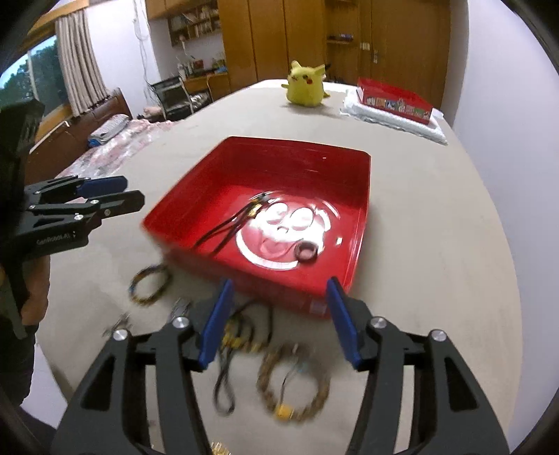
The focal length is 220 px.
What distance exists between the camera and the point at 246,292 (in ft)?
0.737

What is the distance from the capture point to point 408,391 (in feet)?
0.465

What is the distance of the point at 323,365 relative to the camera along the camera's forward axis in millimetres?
176

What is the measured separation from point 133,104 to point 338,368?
10.639ft

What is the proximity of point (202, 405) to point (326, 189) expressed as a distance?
0.341 metres

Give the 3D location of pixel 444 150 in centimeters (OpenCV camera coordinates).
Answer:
(47.1, -22.6, 45.0)

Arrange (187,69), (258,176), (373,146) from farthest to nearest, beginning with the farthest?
(187,69)
(373,146)
(258,176)

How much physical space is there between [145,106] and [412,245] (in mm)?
3301

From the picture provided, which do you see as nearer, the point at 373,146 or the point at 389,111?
the point at 373,146

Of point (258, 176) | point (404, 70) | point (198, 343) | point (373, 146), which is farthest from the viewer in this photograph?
point (404, 70)

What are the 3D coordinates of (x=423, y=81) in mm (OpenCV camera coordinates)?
(1650, -1709, 1613)

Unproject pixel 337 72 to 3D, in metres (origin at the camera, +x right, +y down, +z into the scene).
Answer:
(0.600, -1.657, 1.771)

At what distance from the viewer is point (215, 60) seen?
230.9cm

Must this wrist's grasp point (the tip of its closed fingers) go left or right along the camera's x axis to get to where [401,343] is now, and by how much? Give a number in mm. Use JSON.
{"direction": "right", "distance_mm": 43}

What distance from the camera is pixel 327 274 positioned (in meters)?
0.244

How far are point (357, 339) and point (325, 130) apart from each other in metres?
0.526

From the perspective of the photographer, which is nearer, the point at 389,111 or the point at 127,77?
the point at 389,111

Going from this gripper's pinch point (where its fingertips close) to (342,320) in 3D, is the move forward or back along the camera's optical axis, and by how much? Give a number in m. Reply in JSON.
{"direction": "back", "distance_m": 0.047}

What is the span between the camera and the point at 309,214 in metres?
0.308

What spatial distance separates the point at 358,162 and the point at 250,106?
543 mm

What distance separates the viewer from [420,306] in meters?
0.203

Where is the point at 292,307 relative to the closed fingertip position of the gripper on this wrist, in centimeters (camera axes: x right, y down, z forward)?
(1.1, 4.1, 7.5)

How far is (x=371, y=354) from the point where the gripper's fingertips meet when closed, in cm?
7.5

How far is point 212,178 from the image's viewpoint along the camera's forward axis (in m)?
0.347

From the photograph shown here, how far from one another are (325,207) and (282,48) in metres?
2.124

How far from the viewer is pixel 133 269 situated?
26.3 cm
